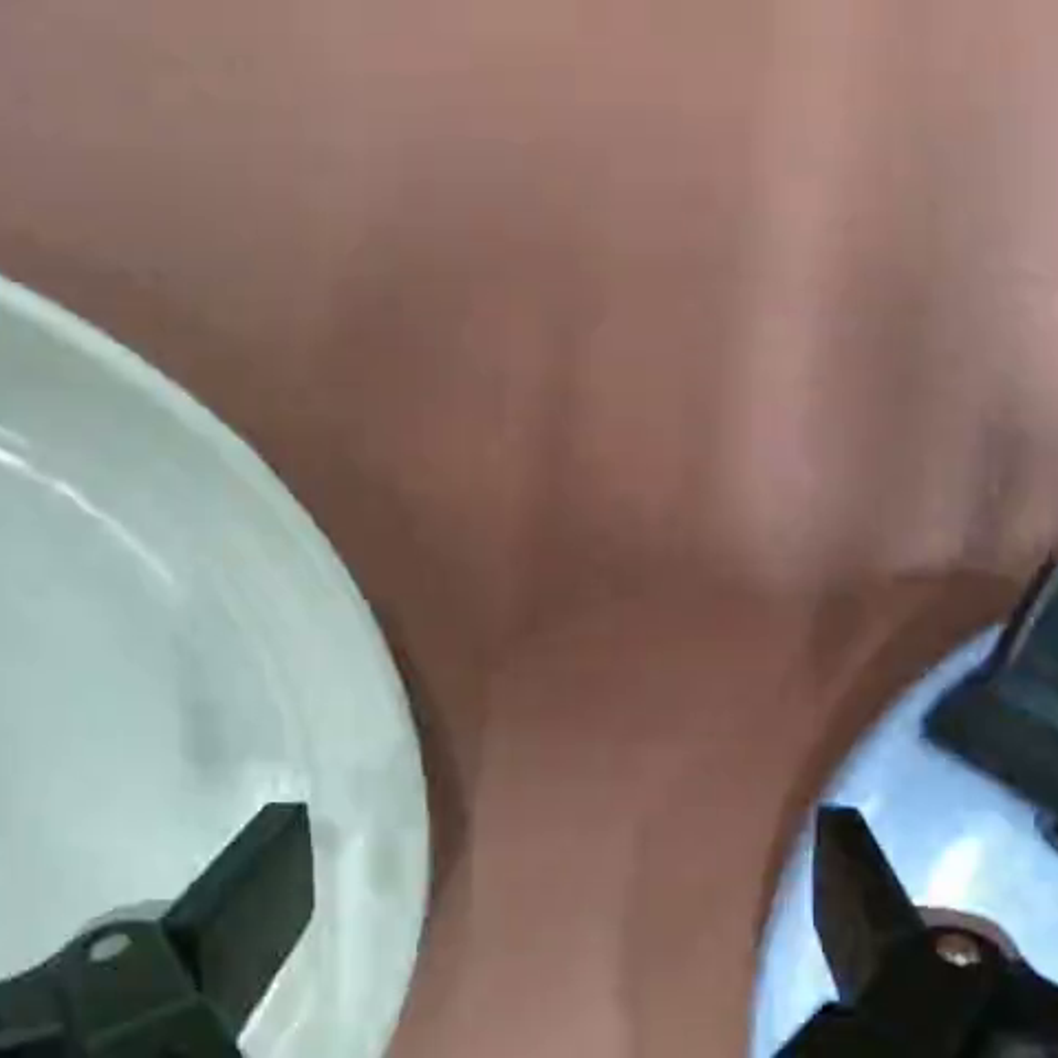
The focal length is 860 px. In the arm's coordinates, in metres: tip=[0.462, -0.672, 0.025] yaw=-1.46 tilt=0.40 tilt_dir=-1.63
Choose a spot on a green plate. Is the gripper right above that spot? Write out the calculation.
Green plate: pixel (102, 598)
Going straight down, the gripper lands at: (519, 745)
Error right in the image ≈ -0.076 m
Error up in the image ≈ 0.041 m
Image right, in the arm's axes = (cos(yaw), sin(yaw)) = (cos(-1.46), sin(-1.46)) = (0.111, -0.994)
Image up, in the arm's axes = (-sin(yaw), cos(yaw)) = (0.994, 0.111)
Move = error right · image right + error up · image up = -0.076 · (0.111, -0.994) + 0.041 · (0.994, 0.111) = (0.032, 0.080) m
Goal = tip + move = (0.462, -0.672) + (0.032, 0.080) = (0.494, -0.592) m
Distance to move = √(0.032² + 0.080²) = 0.086 m
Lined up (within 0.02 m)? 0.086 ≥ 0.02, so no
